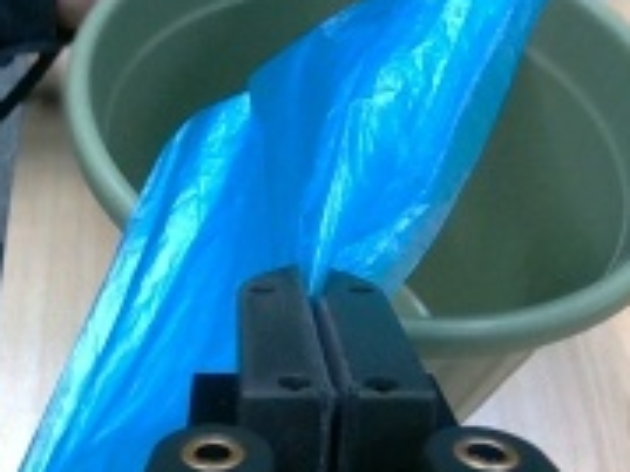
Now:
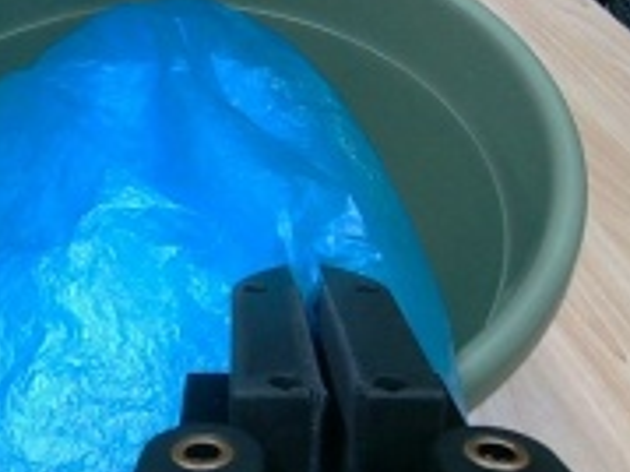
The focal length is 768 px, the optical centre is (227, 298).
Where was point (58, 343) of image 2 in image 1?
hidden
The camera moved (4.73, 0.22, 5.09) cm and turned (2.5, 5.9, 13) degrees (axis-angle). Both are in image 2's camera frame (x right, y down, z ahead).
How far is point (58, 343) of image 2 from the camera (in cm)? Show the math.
Match in image 1: hidden, so can't triangulate
Estimated depth ≈ 13.1 cm
